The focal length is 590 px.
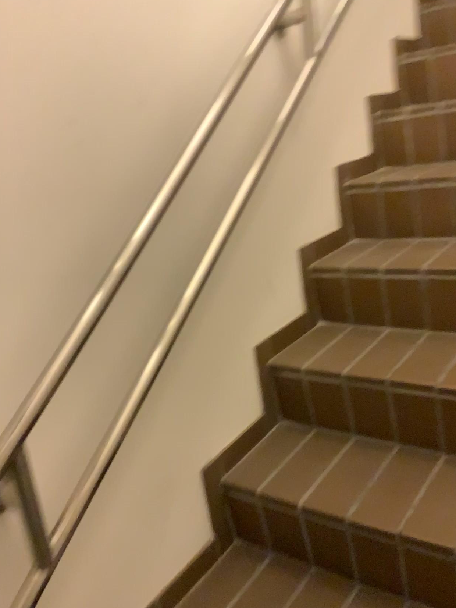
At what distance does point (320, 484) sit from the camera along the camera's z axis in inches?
50.8

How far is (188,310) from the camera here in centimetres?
117

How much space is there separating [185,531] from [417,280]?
84 centimetres

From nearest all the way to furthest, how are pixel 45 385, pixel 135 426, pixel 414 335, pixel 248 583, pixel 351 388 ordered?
pixel 45 385 → pixel 135 426 → pixel 248 583 → pixel 351 388 → pixel 414 335

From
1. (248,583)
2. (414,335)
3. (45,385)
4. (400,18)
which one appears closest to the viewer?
(45,385)

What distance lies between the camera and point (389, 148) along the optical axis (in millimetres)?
1979

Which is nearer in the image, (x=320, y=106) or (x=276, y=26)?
(x=276, y=26)

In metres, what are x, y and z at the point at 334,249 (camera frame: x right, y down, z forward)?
(0.32, -0.16, 1.78)

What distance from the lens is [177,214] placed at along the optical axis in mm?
1231

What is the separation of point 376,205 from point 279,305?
1.67ft

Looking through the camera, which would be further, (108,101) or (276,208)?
(276,208)

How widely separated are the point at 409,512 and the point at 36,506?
2.29ft

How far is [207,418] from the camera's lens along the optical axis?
1354 mm

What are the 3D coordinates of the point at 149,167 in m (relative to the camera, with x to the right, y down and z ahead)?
(-0.15, -0.26, 1.14)

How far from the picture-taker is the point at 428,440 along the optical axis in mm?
1350

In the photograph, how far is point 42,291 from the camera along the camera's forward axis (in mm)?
959

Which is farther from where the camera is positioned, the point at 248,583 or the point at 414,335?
the point at 414,335

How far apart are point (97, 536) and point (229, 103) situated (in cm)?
95

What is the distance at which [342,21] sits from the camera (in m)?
1.78

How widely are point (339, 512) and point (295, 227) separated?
0.76m

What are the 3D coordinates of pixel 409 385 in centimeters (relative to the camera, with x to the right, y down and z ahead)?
(40, 18, 131)

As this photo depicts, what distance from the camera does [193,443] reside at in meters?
1.32

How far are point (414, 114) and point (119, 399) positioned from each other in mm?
1407
